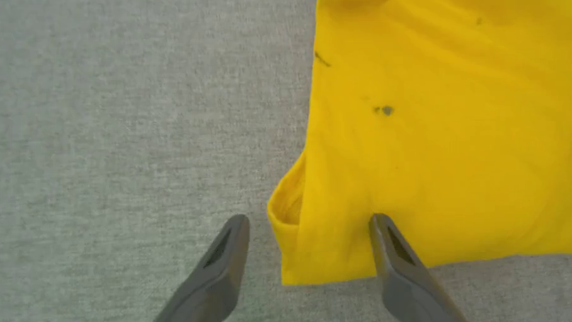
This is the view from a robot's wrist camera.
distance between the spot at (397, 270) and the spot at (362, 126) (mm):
62
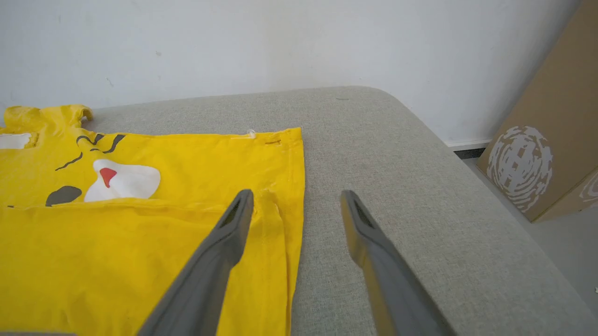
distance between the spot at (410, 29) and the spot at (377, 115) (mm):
291
